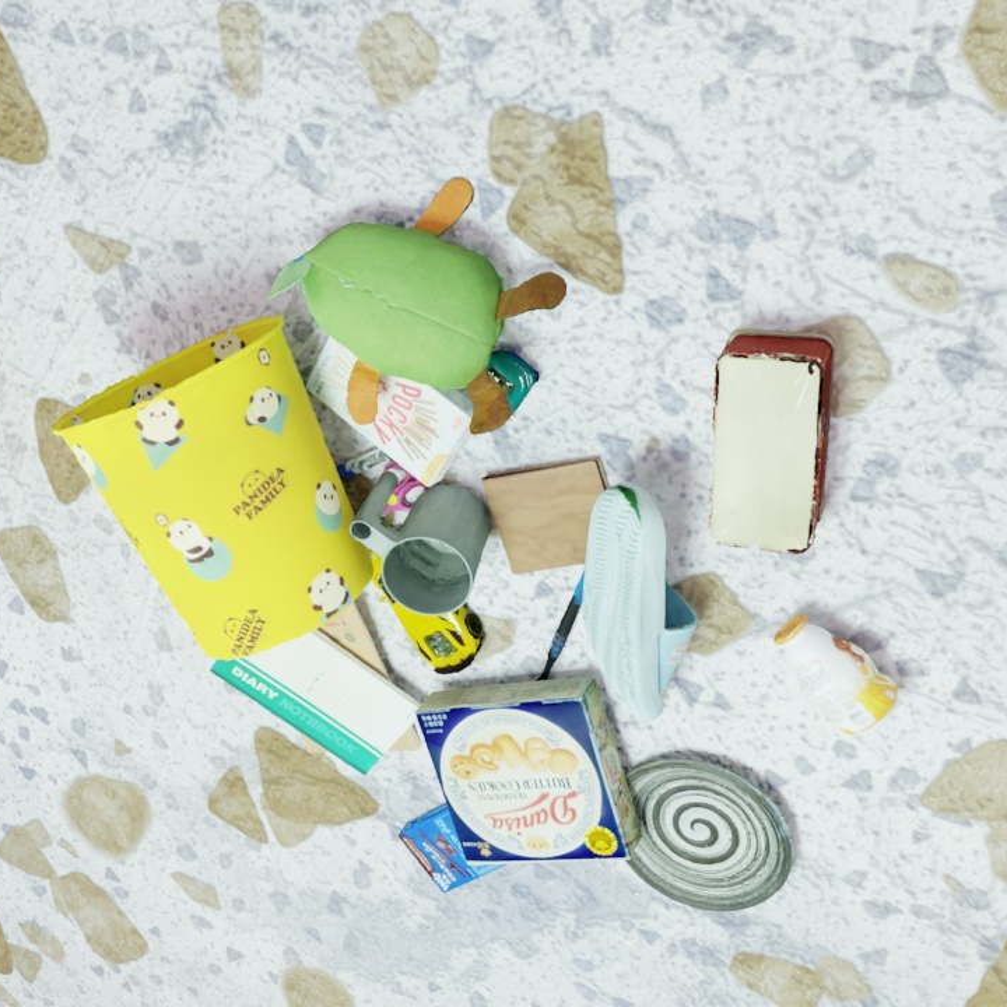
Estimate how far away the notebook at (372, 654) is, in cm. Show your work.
Endpoints: (339, 613), (415, 751)
Real size ≈ 16.7 cm
Apparent size = √((415 − 339)² + (751 − 613)²) = 158 px
Focal length ≈ 1280 px
Depth = focal length × real size / apparent size = 1280 × 16.7 / 158 = 135.3 cm
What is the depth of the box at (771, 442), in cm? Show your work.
Endpoints: (777, 333), (760, 550)
Real size ≈ 17.3 cm
Apparent size = √((777 − 760)² + (550 − 333)²) = 218 px
Depth = focal length × real size / apparent size = 1280 × 17.3 / 218 = 101.6 cm
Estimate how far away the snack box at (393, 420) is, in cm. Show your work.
Endpoints: (318, 354), (460, 446)
Real size ≈ 15.5 cm
Apparent size = √((460 − 318)² + (446 − 354)²) = 169 px
Depth = focal length × real size / apparent size = 1280 × 15.5 / 169 = 117.4 cm
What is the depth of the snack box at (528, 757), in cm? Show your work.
Endpoints: (433, 768), (624, 768)
Real size ≈ 18.8 cm
Apparent size = 624 − 433 = 191 px
Depth = focal length × real size / apparent size = 1280 × 18.8 / 191 = 126.0 cm
